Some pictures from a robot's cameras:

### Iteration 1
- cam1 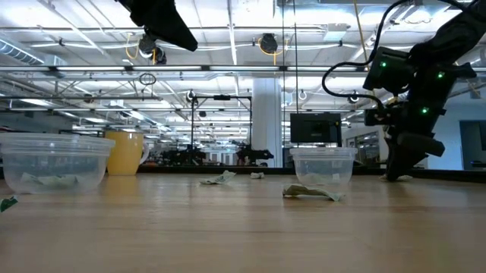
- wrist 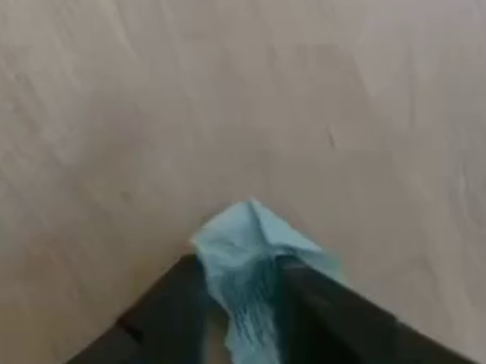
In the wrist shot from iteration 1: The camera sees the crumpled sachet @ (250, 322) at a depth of 4.3 inches.

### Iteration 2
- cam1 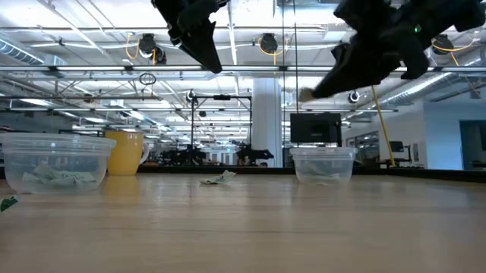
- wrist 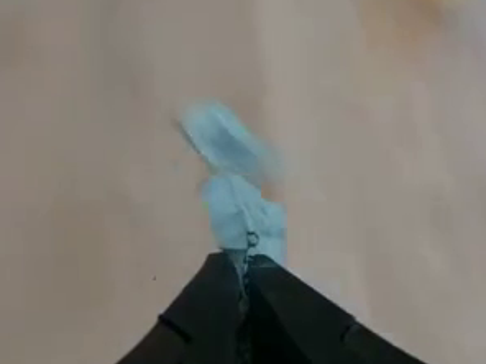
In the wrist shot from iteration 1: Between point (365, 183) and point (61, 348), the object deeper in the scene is point (365, 183).
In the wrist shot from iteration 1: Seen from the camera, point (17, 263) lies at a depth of 3.8 inches.
